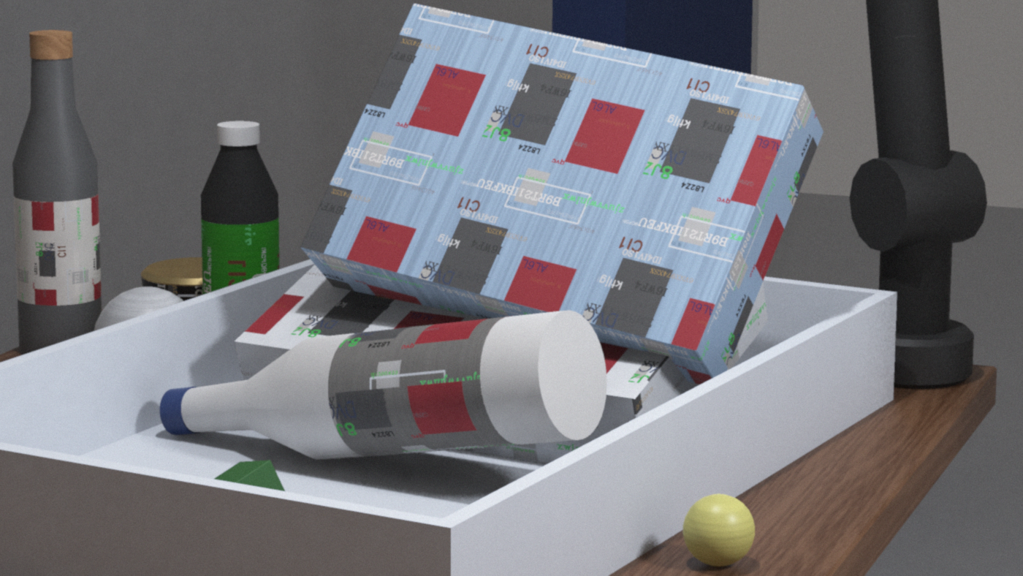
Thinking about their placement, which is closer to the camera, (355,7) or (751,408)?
(751,408)

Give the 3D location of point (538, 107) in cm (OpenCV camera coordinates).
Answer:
(1.8, -11.6, 177.9)

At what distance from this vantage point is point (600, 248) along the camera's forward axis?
1718 mm

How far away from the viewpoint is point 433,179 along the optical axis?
5.840 ft

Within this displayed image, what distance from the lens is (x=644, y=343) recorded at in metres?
1.692

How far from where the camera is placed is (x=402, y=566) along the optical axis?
1.371m

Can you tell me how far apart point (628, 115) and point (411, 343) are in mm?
224

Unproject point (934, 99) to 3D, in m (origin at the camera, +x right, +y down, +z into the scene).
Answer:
(0.290, -0.129, 1.896)

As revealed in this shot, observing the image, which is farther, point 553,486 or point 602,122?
point 602,122

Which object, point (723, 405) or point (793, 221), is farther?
point (793, 221)

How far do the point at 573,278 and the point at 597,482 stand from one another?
24.9 cm

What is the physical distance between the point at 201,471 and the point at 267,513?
30.1 cm

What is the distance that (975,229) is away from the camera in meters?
1.918

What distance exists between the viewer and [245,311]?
73.85 inches

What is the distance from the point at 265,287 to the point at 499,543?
1.761 ft

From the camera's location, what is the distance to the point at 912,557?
380.4 cm

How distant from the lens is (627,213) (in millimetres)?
1723
